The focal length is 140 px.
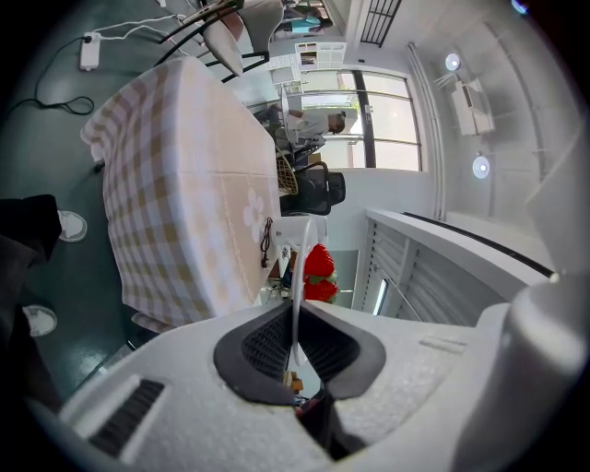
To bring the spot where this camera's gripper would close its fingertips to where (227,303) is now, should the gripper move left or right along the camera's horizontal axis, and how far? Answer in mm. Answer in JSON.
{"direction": "left", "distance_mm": 158}

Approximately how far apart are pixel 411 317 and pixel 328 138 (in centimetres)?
480.3

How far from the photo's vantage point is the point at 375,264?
12.287 ft

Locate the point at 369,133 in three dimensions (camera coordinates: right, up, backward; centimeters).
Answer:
(218.1, 296.7, -330.8)

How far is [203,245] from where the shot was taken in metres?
0.218

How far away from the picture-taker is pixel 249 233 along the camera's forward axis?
0.415 m

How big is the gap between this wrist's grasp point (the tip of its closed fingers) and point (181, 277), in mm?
236

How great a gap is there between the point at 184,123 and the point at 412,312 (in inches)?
132.07

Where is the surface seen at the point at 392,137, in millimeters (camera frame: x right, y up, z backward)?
(2973, 2939, -3260)

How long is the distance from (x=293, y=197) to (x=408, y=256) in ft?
7.166

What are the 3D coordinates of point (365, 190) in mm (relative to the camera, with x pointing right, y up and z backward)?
(1971, 1209, -3585)

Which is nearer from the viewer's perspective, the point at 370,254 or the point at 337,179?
the point at 337,179

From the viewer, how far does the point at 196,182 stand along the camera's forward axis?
0.658 feet

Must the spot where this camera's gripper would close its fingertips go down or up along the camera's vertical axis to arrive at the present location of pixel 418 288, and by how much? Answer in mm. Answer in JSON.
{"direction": "down", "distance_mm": 905}

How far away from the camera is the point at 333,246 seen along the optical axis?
4216mm

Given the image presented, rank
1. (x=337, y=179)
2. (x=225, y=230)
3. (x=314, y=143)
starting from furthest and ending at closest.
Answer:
(x=314, y=143)
(x=337, y=179)
(x=225, y=230)

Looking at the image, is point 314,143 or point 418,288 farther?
point 418,288

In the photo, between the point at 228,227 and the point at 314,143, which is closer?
the point at 228,227

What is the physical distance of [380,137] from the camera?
3.319 m

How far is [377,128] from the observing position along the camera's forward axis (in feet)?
10.592

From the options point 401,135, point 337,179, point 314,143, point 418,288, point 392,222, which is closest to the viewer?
point 337,179

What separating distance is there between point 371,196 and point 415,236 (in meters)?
2.252

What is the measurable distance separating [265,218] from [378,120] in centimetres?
497.0

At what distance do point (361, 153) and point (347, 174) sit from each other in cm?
100.2

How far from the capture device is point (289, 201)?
141.0 cm

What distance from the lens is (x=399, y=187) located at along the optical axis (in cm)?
342.6

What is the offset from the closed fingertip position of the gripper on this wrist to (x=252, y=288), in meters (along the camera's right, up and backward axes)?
(-0.143, -0.118, -0.297)
